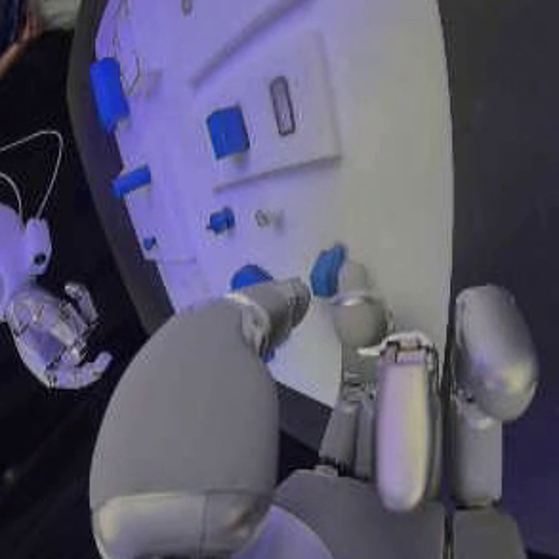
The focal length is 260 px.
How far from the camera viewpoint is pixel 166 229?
27.5 centimetres

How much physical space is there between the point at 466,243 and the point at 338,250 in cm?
6.6

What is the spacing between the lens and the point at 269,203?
168mm

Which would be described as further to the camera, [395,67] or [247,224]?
[247,224]

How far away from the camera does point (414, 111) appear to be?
0.300ft

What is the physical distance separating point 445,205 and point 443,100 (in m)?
0.04

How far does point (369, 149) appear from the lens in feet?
0.36

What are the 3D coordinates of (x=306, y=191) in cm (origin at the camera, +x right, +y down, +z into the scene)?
(1.5, -4.0, 14.5)

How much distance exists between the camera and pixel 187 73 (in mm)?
161

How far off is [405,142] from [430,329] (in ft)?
0.26

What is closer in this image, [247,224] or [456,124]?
[456,124]

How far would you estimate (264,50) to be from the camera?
4.92 inches

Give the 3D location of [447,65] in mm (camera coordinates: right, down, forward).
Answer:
(63, -71, 77)

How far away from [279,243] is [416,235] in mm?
92

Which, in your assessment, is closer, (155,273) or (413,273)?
(413,273)

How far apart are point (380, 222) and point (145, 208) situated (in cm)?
27.8

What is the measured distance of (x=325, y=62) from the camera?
0.346 ft

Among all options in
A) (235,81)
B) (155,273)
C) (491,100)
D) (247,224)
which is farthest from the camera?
(155,273)

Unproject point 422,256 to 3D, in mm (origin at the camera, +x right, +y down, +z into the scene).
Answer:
(68, -10, 112)

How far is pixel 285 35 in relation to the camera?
0.11 meters

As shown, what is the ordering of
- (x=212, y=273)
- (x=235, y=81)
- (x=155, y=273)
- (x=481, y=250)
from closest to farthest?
(x=481, y=250) → (x=235, y=81) → (x=212, y=273) → (x=155, y=273)

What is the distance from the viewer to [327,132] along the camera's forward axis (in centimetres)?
11.6

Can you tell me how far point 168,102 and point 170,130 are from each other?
0.02 m
